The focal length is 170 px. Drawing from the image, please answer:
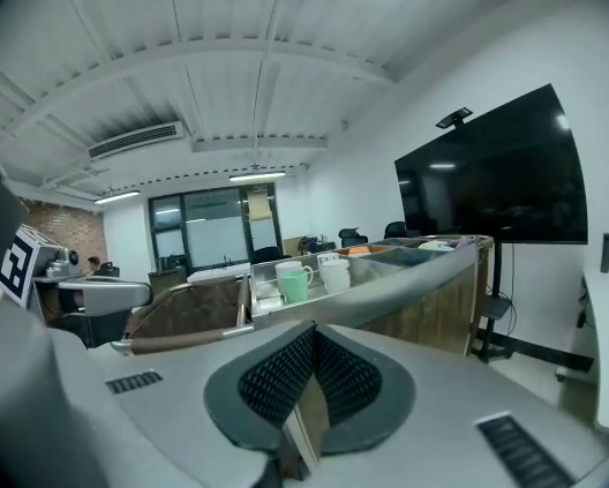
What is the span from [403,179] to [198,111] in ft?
8.270

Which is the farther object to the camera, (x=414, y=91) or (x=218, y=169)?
(x=218, y=169)

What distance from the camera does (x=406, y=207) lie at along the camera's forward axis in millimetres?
1282

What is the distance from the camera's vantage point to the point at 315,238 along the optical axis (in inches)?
159.00

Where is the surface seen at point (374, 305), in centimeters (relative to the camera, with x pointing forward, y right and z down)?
(31.2, 13.3, 11.9)

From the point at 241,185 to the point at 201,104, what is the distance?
2763 mm

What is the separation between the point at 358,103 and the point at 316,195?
2.154 metres

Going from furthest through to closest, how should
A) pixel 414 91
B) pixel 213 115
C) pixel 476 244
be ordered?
pixel 213 115
pixel 414 91
pixel 476 244

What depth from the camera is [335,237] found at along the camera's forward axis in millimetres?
3397

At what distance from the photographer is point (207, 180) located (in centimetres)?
401.9

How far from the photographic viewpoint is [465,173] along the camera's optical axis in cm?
73.3

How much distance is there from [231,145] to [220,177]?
1814 millimetres

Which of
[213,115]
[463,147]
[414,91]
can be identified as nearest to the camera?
[463,147]

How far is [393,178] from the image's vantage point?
181.4cm

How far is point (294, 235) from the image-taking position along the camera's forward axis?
457.5 cm

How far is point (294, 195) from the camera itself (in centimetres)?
451.5

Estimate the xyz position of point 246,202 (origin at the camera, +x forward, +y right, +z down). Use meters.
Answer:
(4.416, -1.539, -1.084)

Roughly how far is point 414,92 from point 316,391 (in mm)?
2325

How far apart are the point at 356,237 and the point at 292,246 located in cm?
230.9

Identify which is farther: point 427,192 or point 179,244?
point 179,244

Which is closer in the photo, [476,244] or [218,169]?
[476,244]

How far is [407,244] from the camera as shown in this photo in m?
0.815

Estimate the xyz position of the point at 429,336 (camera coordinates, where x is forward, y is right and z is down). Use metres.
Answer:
(0.387, 0.344, 0.261)
